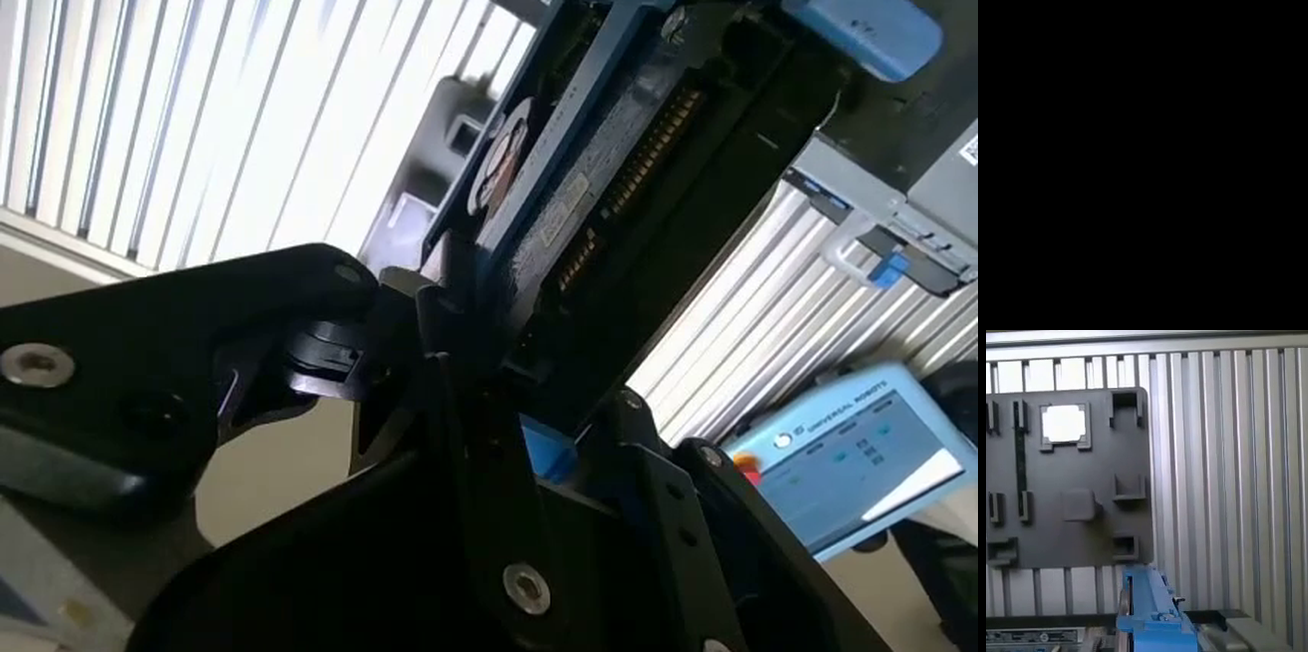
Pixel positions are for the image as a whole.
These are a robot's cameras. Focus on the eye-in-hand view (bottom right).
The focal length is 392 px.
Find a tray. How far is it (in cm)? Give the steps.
Pixel: (1062, 479)
Endpoints: (1063, 391), (1069, 568)
Size in the image = √((1069 - 1063)² + (568 - 391)²) = 177 px
True size ≈ 21.8 cm
Distance from the camera = focal length · true size / size in the image = 392 · 21.8 / 177 = 48.3 cm
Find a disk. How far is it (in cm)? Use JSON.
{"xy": [1163, 648], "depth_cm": 10.4}
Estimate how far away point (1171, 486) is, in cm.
49.0
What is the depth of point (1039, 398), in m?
0.479
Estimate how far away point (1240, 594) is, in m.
0.494
